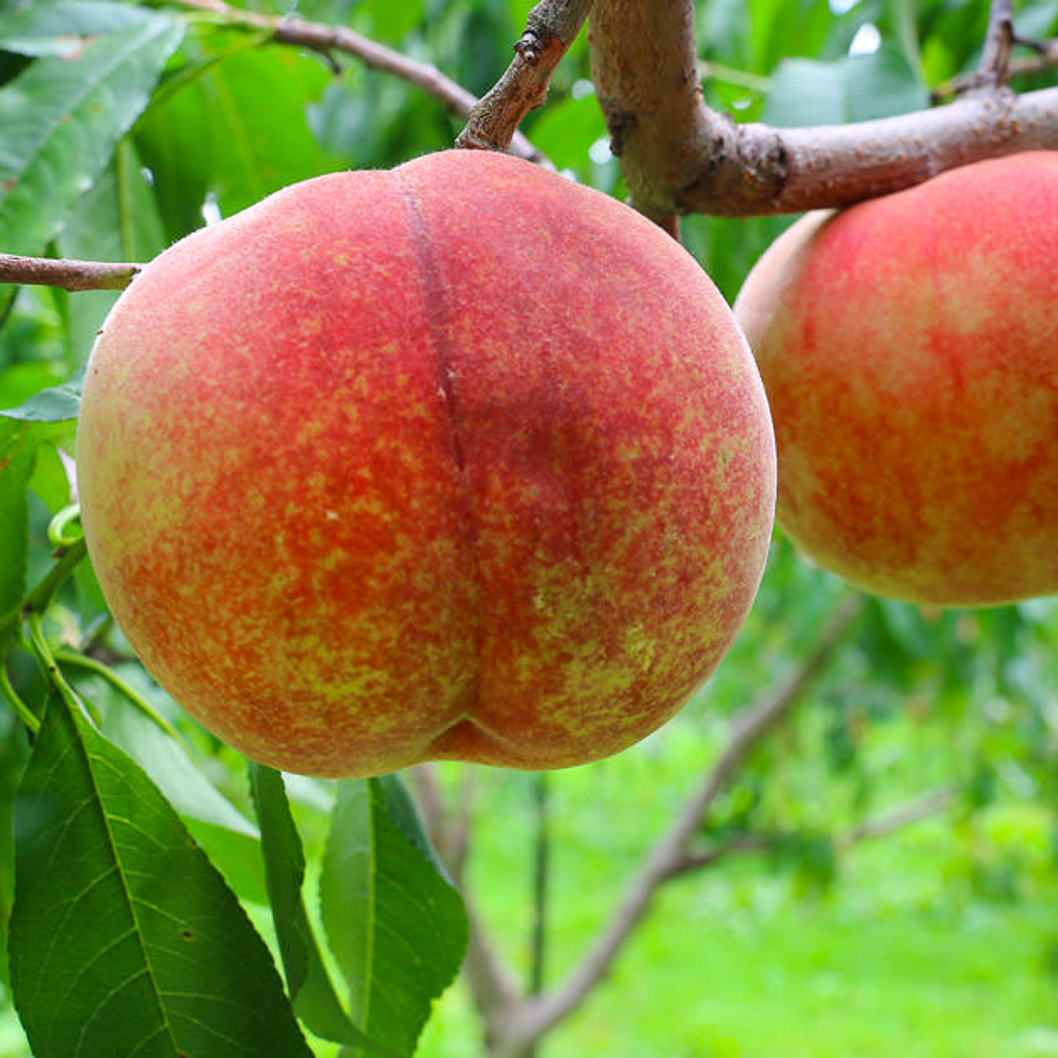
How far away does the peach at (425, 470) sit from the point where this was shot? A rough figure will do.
22 centimeters
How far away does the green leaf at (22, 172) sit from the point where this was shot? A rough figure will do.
30 centimeters
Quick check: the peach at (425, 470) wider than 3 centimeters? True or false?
true
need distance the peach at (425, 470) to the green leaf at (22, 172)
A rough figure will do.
12 centimeters
